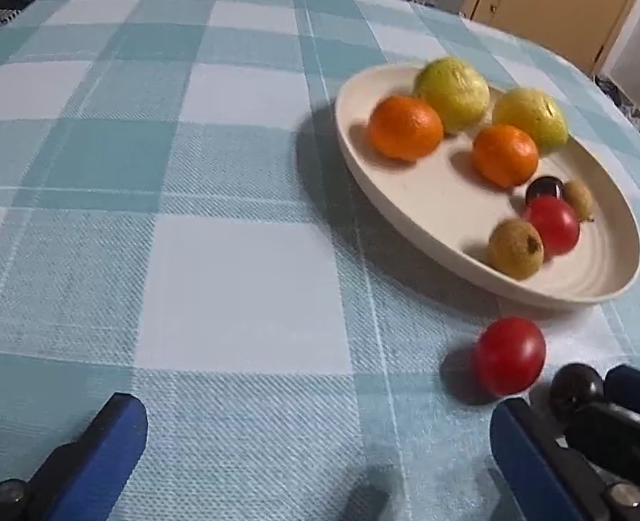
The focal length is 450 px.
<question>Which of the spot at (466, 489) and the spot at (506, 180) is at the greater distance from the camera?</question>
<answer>the spot at (506, 180)</answer>
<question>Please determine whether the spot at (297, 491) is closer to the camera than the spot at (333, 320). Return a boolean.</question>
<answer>true</answer>
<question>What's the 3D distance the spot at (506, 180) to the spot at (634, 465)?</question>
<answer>16.7 cm</answer>
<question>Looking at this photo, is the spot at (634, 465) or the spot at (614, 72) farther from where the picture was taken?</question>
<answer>the spot at (614, 72)</answer>
